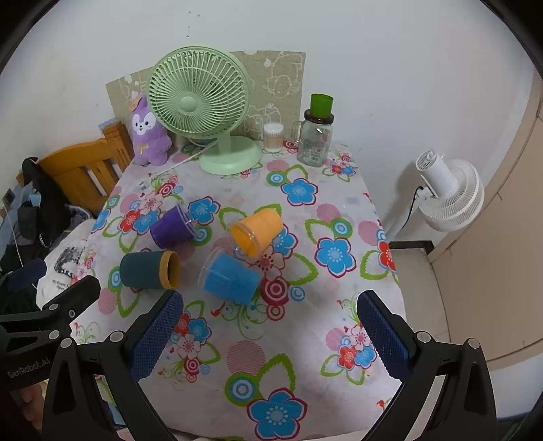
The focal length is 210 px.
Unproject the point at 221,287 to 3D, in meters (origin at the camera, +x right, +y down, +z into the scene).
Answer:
(-0.069, 0.079, 0.286)

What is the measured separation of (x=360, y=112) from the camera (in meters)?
0.521

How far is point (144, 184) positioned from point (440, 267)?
5.280ft

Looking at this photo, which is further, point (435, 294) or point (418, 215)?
point (435, 294)

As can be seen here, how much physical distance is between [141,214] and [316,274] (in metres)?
0.414

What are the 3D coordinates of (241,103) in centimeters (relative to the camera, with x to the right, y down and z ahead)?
(-5.3, -24.1, 33.7)

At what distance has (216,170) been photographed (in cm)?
50.3

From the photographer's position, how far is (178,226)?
1.129 feet

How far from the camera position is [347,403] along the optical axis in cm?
22.1

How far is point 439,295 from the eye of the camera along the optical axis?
100.3cm

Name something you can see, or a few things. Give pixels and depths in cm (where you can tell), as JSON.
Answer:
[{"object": "orange cup", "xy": [258, 229], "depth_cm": 32.9}, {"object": "white fan", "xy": [448, 193]}, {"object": "blue cup", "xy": [231, 278], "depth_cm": 28.6}, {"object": "purple cup", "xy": [171, 227], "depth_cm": 34.3}]

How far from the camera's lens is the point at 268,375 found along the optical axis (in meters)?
0.256

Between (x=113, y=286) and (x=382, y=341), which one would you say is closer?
(x=382, y=341)

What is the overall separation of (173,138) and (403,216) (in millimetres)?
873

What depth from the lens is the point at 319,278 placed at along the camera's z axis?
1.145 feet

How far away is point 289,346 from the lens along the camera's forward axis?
11.12 inches

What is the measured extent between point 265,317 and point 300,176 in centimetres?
34.4

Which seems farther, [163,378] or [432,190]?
[432,190]
